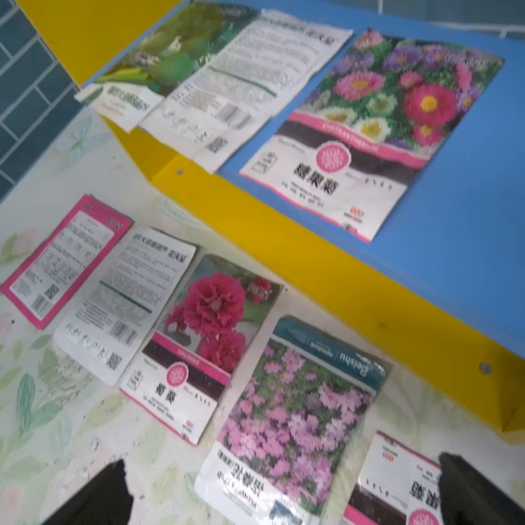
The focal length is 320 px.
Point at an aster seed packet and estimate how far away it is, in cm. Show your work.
Position in the image: (266, 475)
Edges: (231, 412), (337, 464)
Size in pixels = sqrt((337 - 231)^2 + (464 - 412)^2) = 118 px
Actual size: about 10.6 cm
Depth = focal length * actual size / size in pixels = 320 * 10.6 / 118 = 28.7 cm
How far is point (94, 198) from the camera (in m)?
0.488
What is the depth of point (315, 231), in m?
0.213
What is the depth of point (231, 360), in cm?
33.1
